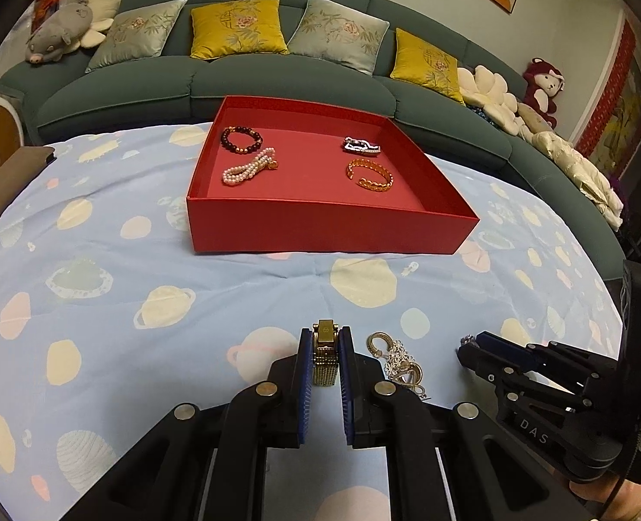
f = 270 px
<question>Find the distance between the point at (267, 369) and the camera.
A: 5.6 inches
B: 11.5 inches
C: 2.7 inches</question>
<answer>A</answer>
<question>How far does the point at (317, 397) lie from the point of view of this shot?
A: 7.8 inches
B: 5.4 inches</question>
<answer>B</answer>
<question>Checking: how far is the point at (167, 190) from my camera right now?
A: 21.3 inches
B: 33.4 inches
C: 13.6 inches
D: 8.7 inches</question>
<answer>D</answer>
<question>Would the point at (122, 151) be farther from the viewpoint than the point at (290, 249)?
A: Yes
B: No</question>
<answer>A</answer>
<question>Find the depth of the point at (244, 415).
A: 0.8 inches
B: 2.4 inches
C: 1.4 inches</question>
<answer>B</answer>
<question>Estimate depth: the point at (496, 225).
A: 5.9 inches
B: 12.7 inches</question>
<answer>B</answer>
